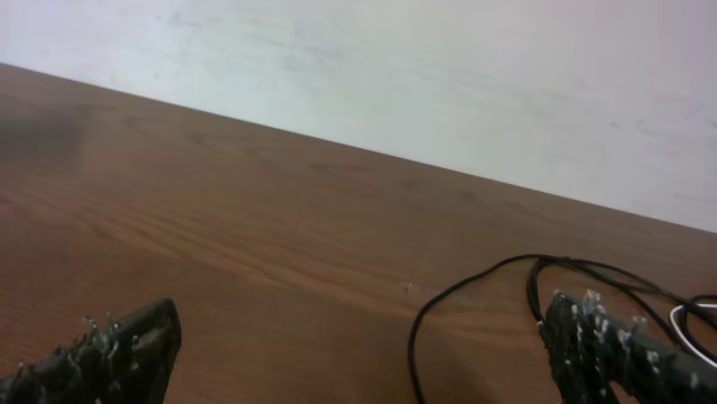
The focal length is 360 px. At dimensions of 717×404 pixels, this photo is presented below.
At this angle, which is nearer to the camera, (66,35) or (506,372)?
(506,372)

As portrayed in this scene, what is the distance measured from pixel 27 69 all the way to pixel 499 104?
856 mm

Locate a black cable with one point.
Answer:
(446, 293)

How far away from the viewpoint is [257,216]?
411 mm

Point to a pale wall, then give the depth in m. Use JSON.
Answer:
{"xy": [449, 77], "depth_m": 0.550}

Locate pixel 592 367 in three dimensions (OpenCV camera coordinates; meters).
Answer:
(0.051, 0.036, 0.077)

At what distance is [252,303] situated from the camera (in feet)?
1.008

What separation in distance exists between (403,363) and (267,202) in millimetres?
246

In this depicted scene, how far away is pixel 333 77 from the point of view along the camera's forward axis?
0.584 m

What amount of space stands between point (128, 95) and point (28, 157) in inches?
10.07

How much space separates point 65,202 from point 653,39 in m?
0.740

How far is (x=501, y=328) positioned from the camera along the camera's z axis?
329mm

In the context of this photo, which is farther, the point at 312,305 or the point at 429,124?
the point at 429,124

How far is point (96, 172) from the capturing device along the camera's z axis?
43.2 centimetres

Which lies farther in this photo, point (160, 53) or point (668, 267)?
point (160, 53)

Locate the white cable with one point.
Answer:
[674, 324]

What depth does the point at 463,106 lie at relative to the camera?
56.6 cm

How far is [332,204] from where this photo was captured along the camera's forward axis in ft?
1.501

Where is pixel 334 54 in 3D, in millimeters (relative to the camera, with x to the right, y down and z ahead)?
(-32, -227, 566)

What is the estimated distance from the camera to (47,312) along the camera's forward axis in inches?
10.56
